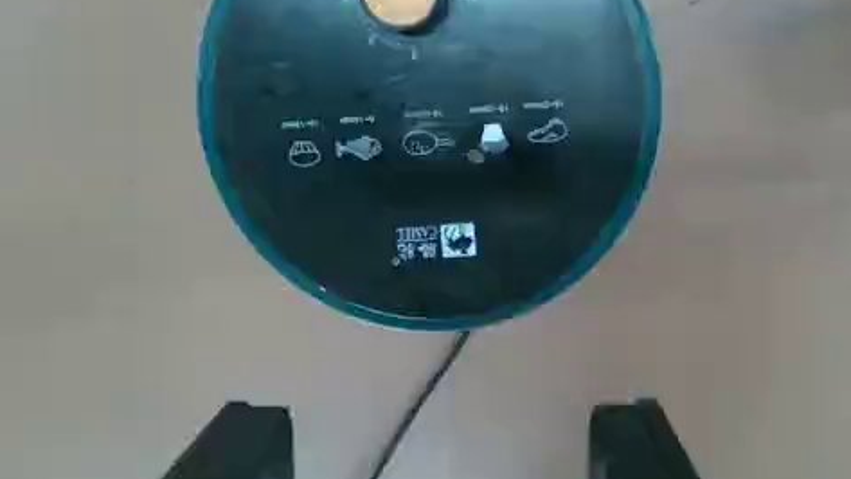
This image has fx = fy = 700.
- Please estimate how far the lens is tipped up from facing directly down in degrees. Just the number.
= 18
